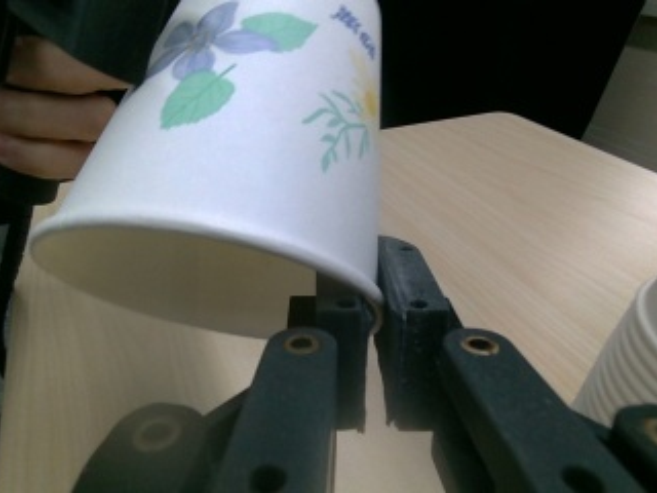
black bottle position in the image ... Not in the image.
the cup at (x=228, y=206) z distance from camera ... 2.8 inches.
